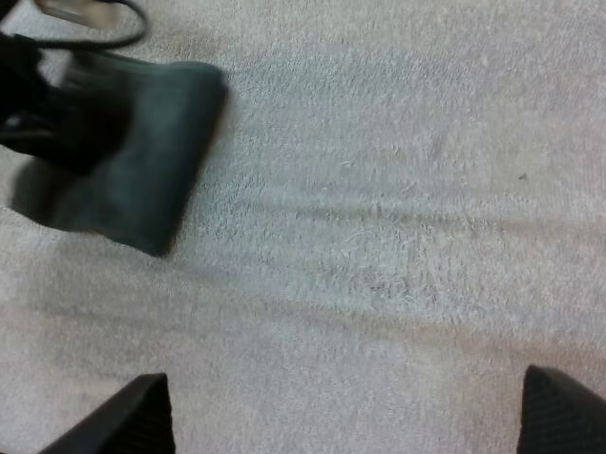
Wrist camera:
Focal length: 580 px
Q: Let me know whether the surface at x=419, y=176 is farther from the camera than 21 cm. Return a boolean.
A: True
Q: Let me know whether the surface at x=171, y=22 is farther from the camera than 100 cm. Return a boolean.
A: False
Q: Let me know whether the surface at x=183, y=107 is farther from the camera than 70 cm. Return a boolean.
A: False
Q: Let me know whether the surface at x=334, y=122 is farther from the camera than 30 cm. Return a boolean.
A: True
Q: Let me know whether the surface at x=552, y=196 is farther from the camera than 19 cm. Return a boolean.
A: True
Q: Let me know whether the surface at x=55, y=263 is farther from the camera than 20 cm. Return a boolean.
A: True
